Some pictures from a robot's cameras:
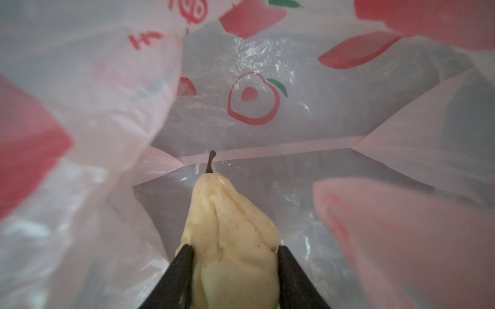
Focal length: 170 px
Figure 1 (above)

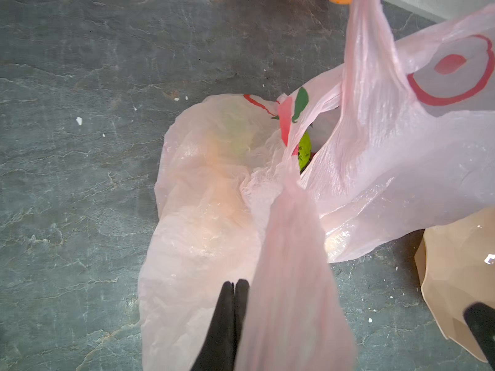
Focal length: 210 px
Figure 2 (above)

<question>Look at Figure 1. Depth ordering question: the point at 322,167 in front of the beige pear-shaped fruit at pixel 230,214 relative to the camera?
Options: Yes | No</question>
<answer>No</answer>
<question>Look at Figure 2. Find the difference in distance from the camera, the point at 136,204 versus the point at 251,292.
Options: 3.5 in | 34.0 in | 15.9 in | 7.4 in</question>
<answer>7.4 in</answer>
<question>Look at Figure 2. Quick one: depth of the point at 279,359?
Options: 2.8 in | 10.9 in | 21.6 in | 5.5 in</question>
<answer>2.8 in</answer>
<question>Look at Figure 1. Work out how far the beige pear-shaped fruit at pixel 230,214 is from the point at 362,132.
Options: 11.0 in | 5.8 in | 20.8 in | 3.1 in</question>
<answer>5.8 in</answer>
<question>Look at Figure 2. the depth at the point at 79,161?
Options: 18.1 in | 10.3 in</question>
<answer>10.3 in</answer>
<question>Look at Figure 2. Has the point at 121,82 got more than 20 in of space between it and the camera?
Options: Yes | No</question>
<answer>No</answer>
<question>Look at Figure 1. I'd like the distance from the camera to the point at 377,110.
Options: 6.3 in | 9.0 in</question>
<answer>6.3 in</answer>
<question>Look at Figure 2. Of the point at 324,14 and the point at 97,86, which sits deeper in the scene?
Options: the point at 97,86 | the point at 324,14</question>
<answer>the point at 324,14</answer>
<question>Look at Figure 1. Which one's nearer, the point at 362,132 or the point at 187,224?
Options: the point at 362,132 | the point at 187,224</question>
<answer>the point at 187,224</answer>
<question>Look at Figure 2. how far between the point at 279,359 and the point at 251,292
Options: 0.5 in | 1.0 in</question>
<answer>1.0 in</answer>
